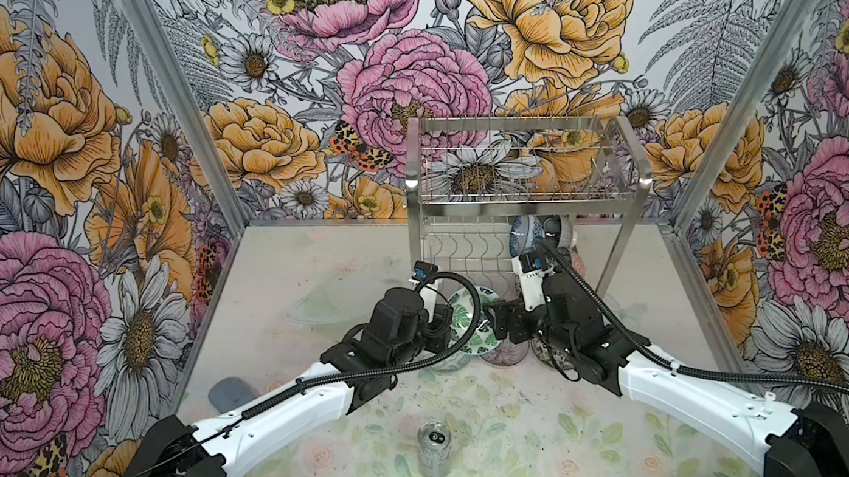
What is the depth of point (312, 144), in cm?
107.9
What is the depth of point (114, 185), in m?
0.787
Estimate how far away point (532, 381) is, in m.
0.955
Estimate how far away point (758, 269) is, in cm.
99.3
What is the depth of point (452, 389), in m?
0.932
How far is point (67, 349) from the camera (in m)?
0.689
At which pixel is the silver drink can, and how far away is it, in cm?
(434, 437), 72.8 cm
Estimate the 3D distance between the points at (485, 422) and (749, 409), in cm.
49.8
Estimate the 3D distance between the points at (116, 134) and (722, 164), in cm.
126.1
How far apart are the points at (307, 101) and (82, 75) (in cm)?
39.3
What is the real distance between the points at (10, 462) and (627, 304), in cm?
110.8
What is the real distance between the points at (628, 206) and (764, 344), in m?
0.493
